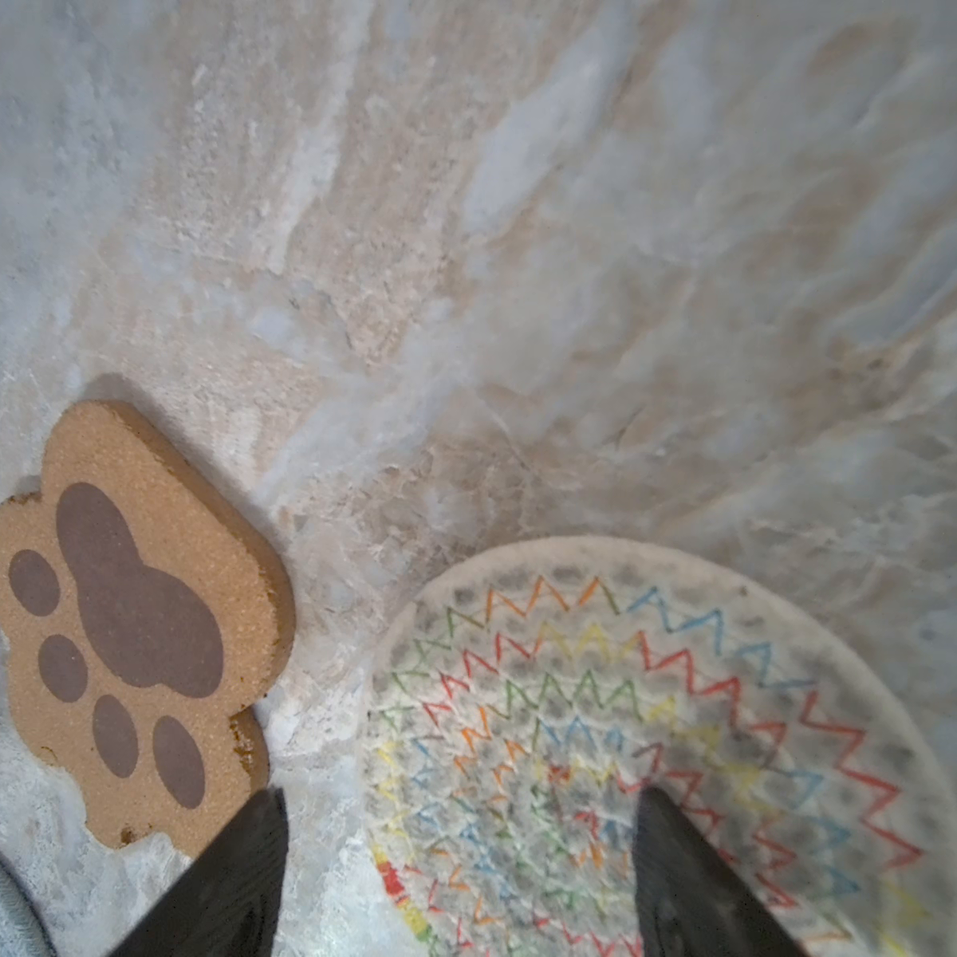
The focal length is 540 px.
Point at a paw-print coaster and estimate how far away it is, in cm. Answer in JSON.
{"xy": [141, 592], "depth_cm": 14.3}
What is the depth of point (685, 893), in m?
0.07
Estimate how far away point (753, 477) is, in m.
0.09
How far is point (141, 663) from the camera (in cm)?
14.8
